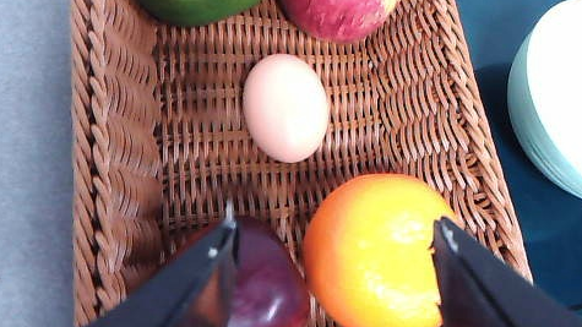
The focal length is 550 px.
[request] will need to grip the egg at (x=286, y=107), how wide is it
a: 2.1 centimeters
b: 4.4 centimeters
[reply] b
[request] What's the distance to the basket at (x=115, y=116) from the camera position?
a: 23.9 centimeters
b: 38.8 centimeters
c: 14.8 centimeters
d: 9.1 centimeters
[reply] a
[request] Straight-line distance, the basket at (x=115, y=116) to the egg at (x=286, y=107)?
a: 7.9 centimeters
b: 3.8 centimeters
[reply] a
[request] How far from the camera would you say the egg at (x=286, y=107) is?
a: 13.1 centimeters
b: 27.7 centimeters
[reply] b
